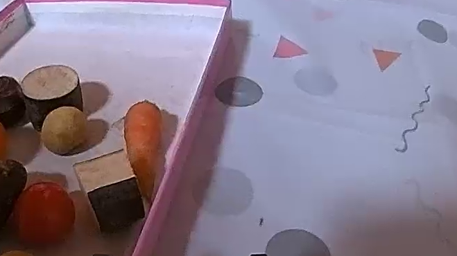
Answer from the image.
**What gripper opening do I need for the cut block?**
Approx. 0.9 in

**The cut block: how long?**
Approx. 1.4 in

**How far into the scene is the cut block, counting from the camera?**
Approx. 7.2 in

